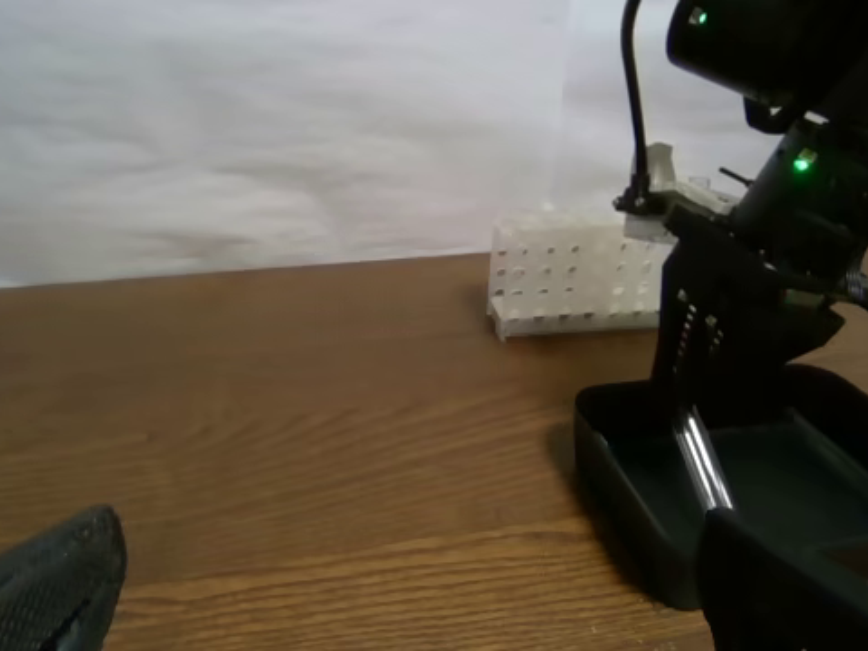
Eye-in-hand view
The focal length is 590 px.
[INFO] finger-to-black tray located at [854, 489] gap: 36.4 cm.
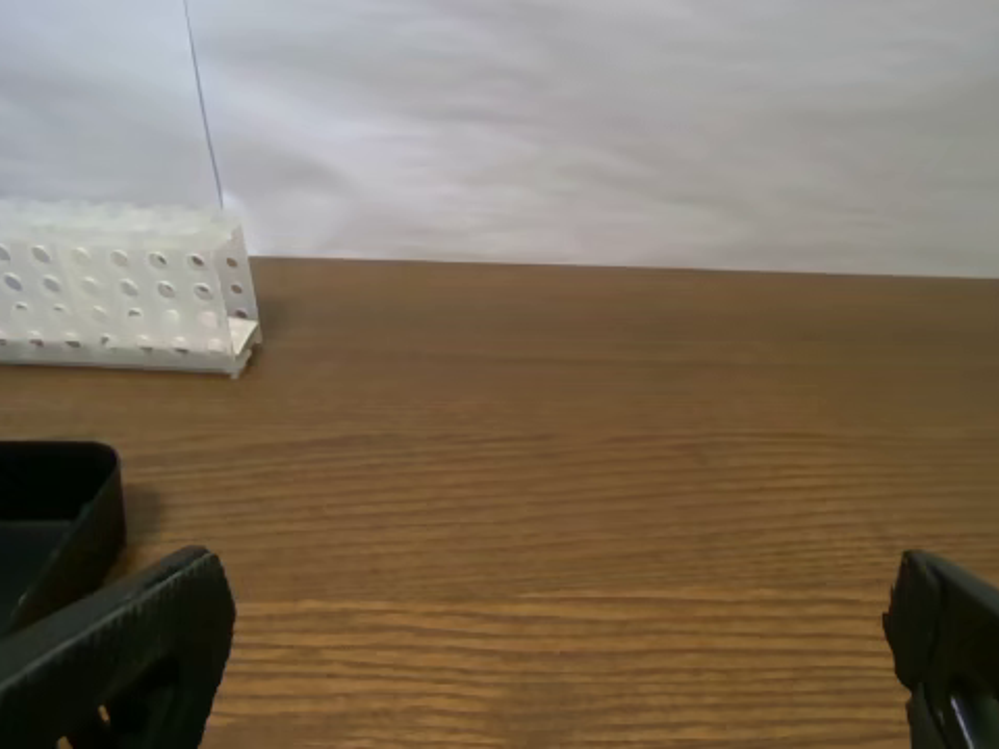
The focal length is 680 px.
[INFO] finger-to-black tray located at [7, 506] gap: 33.5 cm.
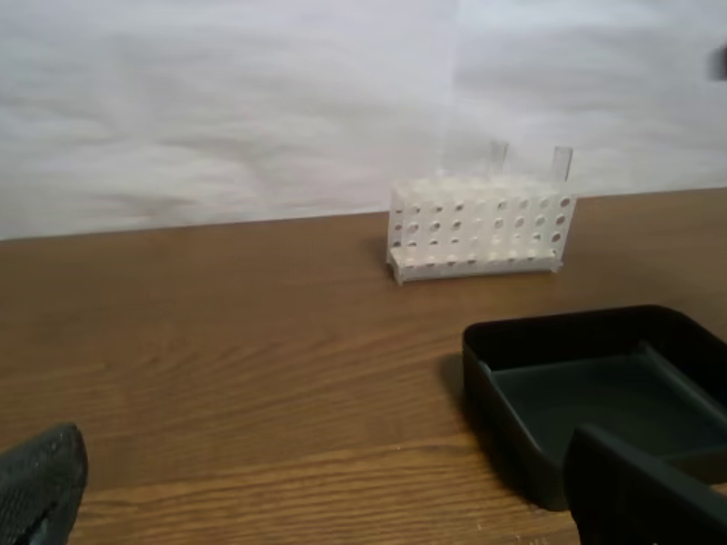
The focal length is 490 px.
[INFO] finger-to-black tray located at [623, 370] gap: 36.9 cm.
